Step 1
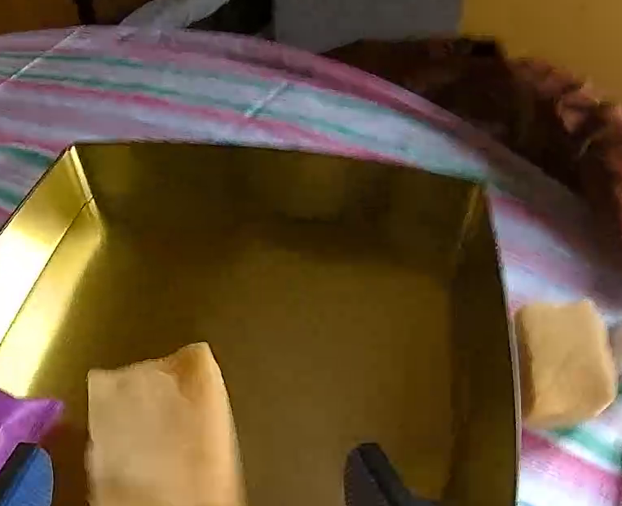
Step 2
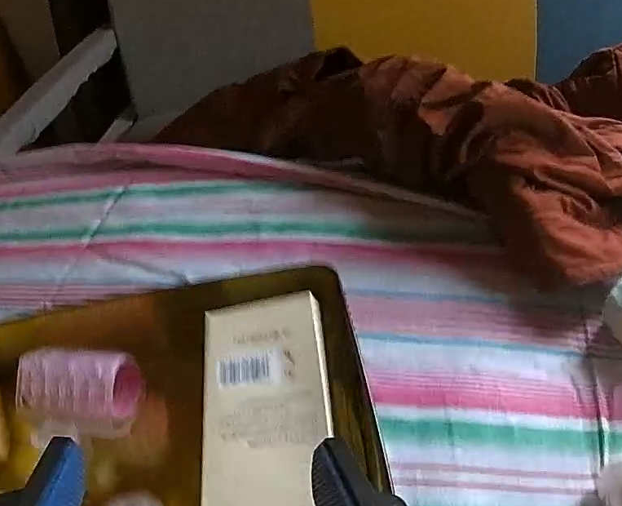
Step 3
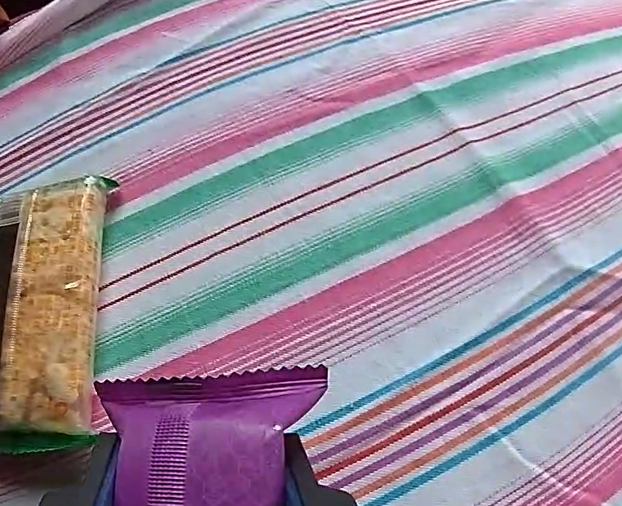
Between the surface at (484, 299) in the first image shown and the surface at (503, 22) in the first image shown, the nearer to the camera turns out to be the surface at (484, 299) in the first image shown.
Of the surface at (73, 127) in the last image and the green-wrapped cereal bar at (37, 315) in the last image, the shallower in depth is the green-wrapped cereal bar at (37, 315) in the last image.
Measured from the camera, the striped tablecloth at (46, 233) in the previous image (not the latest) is 376 mm away.
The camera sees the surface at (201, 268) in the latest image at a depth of 173 mm.
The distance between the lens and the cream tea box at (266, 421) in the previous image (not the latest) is 180 mm.
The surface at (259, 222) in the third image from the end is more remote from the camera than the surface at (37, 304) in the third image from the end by 57 mm.
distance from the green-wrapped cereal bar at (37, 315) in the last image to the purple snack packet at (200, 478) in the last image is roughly 90 mm
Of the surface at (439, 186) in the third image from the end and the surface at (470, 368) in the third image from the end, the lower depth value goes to the surface at (470, 368) in the third image from the end.
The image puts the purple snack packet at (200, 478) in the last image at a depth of 92 mm.
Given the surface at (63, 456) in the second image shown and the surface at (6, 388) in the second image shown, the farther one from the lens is the surface at (6, 388) in the second image shown.
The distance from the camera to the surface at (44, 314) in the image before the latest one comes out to 240 mm.
